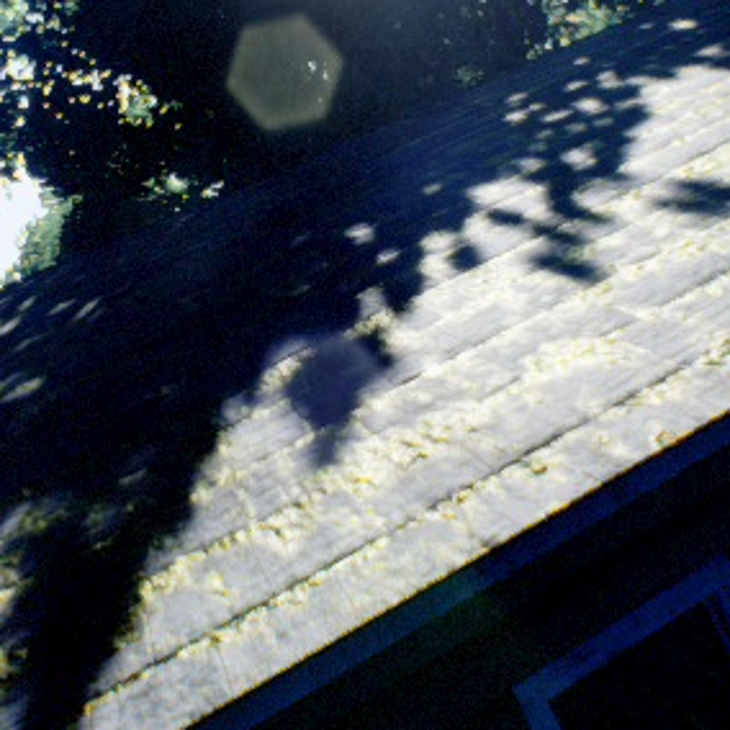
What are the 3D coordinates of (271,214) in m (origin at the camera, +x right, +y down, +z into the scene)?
(-0.76, -1.21, 6.43)

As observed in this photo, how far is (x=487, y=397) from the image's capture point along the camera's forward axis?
8.66ft

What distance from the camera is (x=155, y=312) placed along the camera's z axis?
495 centimetres

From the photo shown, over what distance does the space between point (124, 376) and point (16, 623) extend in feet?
5.83

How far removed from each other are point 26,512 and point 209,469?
75cm

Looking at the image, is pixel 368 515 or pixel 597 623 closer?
pixel 368 515

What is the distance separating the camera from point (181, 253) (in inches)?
248

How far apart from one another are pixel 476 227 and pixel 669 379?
201 cm

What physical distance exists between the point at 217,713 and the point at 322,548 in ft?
1.49

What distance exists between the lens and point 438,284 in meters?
3.69

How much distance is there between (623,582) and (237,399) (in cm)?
169

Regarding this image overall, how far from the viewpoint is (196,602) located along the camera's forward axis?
2.21m

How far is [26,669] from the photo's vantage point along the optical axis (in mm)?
2207

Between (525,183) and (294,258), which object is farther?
(294,258)

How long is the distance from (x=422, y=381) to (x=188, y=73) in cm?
2150

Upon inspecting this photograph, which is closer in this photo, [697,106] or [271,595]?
[271,595]

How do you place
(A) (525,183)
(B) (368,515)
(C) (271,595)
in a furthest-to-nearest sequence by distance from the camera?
(A) (525,183) > (B) (368,515) > (C) (271,595)

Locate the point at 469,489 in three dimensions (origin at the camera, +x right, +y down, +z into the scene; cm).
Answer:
(26, 31, 225)

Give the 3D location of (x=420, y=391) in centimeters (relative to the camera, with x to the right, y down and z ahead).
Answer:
(18, 8, 282)

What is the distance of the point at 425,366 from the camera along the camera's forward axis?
2984mm

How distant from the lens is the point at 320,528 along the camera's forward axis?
7.61ft

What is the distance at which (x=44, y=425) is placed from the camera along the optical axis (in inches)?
150

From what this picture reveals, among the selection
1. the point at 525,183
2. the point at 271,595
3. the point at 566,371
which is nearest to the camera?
the point at 271,595
